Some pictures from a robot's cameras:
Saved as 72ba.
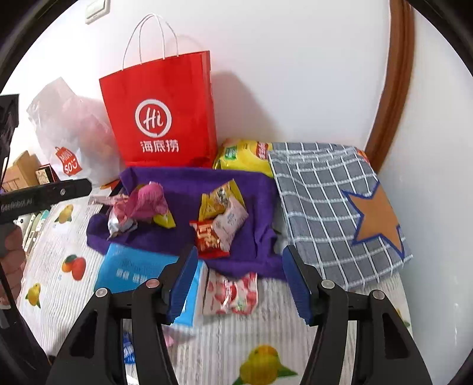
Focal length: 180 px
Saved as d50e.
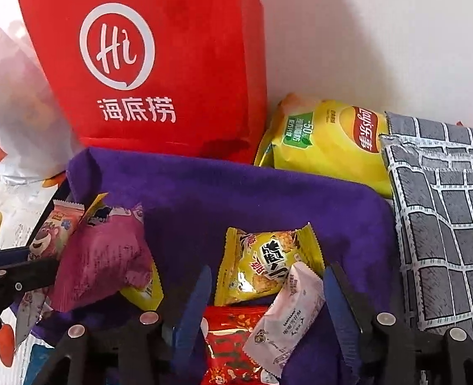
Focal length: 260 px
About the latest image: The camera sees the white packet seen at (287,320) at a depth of 0.145 meters.
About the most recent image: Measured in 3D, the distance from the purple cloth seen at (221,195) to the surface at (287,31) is 0.192 meters.
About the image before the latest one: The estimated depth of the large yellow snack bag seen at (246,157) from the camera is 0.399 meters.
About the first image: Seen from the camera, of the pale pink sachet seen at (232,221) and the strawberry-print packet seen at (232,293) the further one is the pale pink sachet.
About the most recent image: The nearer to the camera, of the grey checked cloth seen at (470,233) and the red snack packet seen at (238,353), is the red snack packet.
